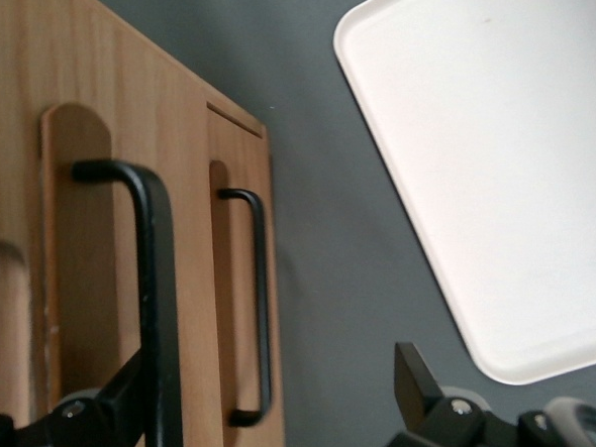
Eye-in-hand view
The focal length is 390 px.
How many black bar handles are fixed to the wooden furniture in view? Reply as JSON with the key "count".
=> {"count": 2}
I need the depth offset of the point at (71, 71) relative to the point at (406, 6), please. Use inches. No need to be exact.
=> -8 in.
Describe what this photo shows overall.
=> A close view looks down on a plain grey surface with a light wooden piece of furniture, fitted with black handles, on the left. A smooth white item with rounded corners lies on the right. Dark parts of the gripper show along the bottom edge.
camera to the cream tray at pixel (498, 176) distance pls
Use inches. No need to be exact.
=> 14 in.
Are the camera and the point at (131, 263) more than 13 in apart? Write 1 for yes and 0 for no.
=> 0
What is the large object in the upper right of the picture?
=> a white tray
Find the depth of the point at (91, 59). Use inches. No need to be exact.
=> 6 in.
